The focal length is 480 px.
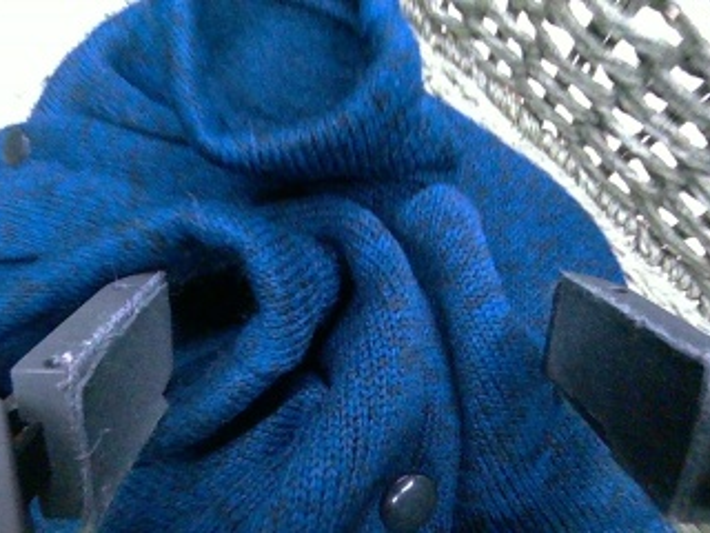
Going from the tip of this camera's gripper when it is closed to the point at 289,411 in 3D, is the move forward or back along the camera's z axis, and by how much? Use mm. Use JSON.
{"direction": "back", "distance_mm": 28}

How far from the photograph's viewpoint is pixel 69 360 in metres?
0.060

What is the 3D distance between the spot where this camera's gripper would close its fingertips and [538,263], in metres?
0.045

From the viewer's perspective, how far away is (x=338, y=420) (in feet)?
0.264

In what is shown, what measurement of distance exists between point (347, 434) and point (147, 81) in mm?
83

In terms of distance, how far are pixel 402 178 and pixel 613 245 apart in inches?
3.81

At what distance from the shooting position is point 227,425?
88 mm

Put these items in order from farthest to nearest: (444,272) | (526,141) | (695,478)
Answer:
(526,141) > (444,272) > (695,478)

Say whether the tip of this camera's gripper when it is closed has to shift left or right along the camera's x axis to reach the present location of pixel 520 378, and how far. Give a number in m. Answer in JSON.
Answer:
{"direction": "right", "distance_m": 0.030}

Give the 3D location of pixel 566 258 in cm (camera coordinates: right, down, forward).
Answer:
(5.3, -0.2, 12.6)

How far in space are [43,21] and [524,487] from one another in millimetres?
216

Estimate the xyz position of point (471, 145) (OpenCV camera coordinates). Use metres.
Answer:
(0.033, -0.035, 0.142)

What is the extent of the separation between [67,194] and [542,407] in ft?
0.338

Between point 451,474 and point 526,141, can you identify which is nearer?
point 451,474

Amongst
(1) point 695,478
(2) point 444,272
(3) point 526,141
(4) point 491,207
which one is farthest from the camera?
(3) point 526,141

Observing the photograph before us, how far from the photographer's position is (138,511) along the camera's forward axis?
8.5 cm

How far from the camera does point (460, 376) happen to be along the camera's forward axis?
9.2cm

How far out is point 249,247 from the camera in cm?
8.6

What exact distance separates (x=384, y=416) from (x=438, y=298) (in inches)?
1.02

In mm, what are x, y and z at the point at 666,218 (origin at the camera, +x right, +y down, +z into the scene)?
(93, -14, 151)

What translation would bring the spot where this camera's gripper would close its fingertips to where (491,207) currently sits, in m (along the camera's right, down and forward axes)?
(0.035, -0.023, 0.015)

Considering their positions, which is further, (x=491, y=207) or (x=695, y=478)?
(x=491, y=207)

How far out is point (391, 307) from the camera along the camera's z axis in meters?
0.088

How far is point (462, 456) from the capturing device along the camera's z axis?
0.294ft

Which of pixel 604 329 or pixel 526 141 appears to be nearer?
pixel 604 329

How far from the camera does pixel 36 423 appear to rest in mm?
59
